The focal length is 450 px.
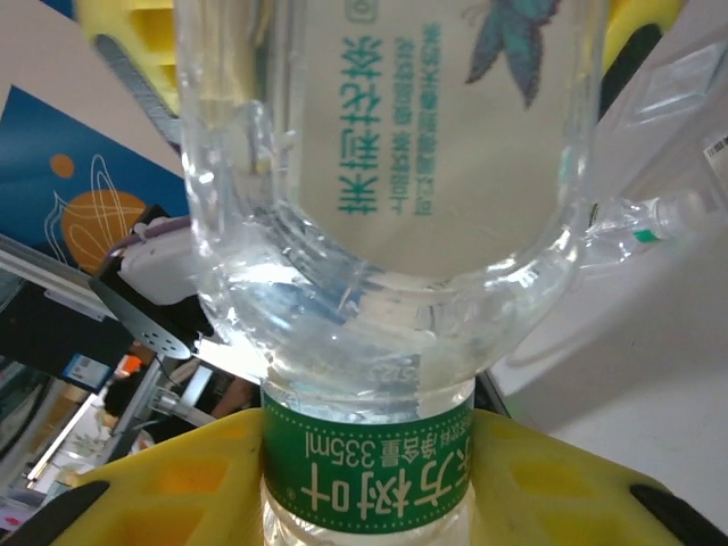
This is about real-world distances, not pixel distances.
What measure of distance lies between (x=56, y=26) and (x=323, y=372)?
768 millimetres

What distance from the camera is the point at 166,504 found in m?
0.06

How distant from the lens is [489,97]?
5.0 cm

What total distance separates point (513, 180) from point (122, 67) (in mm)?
76

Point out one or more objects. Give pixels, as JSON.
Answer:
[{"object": "green band", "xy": [370, 449]}]

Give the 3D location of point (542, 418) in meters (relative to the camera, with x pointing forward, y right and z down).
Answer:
(0.464, 0.188, 0.151)

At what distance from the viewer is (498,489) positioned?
64 millimetres

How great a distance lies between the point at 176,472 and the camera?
7.1cm

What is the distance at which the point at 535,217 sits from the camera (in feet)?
0.23

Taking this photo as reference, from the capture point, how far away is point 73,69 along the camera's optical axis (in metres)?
0.63

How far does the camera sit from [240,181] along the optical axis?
69 mm

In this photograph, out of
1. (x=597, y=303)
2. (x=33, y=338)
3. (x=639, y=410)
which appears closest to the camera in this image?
(x=639, y=410)

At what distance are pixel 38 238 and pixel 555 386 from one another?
794 millimetres

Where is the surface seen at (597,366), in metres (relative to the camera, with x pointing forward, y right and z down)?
(0.433, 0.230, 0.091)

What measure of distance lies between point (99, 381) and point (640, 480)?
0.96 m

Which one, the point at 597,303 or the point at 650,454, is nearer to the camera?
the point at 650,454

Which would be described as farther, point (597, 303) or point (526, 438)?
point (597, 303)

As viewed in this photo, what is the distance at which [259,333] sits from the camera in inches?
2.93
